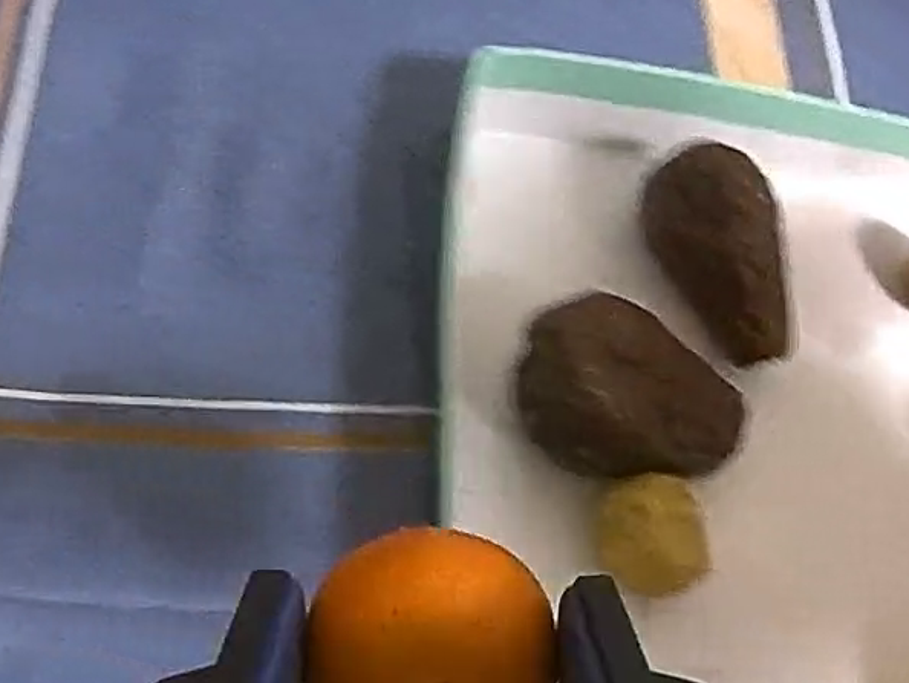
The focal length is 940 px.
Tell me the width of the small round yellow-green fruit near (646, 532) in the real world. Tell me briefly. -> 0.9 inches
